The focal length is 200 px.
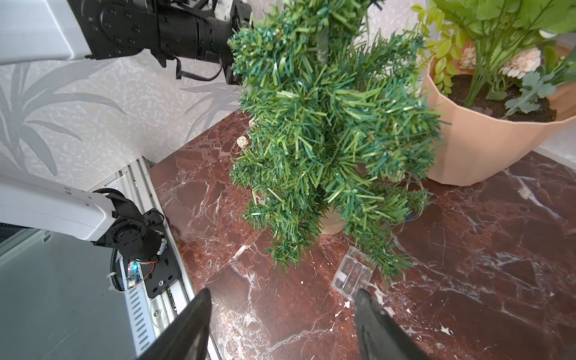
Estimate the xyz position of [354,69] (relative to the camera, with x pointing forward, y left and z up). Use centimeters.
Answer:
(17.6, -6.4, 9.1)

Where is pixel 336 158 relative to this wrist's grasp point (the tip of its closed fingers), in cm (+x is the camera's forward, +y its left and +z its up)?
(9.1, -5.0, 7.0)

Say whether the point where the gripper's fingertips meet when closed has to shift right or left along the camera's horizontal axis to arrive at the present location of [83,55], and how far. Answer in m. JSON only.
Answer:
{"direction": "left", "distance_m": 0.213}

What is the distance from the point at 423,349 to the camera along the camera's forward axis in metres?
0.30

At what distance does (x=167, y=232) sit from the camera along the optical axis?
48.8cm

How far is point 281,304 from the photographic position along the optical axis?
1.202 feet

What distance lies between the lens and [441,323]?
0.31 m

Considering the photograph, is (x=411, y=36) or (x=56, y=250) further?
(x=56, y=250)

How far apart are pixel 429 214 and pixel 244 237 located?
37.7 cm

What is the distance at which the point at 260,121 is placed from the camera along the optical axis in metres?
0.19

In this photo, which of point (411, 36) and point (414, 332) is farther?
point (414, 332)

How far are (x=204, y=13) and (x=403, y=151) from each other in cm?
31.6

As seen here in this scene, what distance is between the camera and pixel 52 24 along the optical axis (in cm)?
19.4

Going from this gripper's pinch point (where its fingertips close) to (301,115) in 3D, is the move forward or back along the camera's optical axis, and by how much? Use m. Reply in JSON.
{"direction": "forward", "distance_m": 0.061}

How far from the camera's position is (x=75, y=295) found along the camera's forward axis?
1.478 feet

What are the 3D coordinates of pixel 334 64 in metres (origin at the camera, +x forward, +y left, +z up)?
(0.164, -0.043, 0.088)

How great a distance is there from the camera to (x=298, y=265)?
394 mm

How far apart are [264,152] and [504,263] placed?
1.436 feet

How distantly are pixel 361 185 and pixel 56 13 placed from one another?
32.5 cm

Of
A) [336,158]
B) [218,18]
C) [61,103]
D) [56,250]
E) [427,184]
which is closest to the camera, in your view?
[336,158]

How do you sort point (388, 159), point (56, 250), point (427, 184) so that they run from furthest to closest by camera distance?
point (56, 250)
point (427, 184)
point (388, 159)

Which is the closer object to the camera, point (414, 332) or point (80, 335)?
point (414, 332)

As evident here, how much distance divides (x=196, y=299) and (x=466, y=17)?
1.376ft

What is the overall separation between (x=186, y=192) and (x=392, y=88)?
52.1 cm

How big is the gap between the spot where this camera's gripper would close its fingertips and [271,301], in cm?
31.8

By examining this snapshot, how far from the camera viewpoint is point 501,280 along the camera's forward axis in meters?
0.32

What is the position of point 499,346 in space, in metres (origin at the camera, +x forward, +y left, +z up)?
(0.288, -0.311, -0.219)
